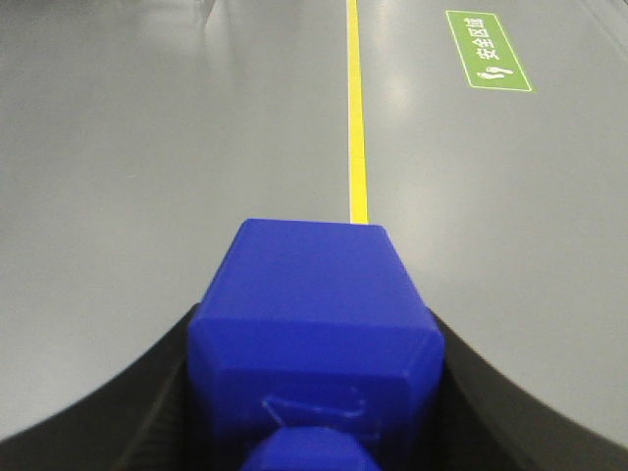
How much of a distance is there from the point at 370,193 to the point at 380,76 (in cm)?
75.3

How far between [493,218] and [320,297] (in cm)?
154.1

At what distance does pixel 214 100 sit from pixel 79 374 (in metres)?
1.139

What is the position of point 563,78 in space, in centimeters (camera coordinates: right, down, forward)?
(112.0, -62.5, 219.9)

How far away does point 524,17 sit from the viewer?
8.650 ft

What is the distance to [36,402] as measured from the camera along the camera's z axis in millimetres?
1056

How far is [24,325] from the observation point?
1.180 metres

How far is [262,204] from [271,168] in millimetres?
178

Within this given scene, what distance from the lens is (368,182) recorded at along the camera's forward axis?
162.2cm

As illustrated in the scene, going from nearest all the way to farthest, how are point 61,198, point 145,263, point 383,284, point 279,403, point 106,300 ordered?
point 279,403 → point 383,284 → point 106,300 → point 145,263 → point 61,198

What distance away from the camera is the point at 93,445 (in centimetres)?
7.0

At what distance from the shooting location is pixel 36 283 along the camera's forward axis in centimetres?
126.3

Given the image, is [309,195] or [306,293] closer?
[306,293]

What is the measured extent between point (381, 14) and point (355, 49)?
42.5 centimetres

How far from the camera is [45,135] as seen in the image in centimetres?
167.7

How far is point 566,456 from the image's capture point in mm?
69

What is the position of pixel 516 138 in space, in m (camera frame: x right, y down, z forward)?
(0.766, -0.300, 1.849)

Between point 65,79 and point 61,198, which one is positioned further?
point 65,79

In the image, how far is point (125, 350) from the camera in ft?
3.777

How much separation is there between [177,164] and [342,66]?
92.4 cm

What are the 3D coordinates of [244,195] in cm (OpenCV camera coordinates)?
(-21.9, -7.1, 153.8)

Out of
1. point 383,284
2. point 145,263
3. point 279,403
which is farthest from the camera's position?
point 145,263

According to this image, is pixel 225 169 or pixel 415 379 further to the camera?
pixel 225 169
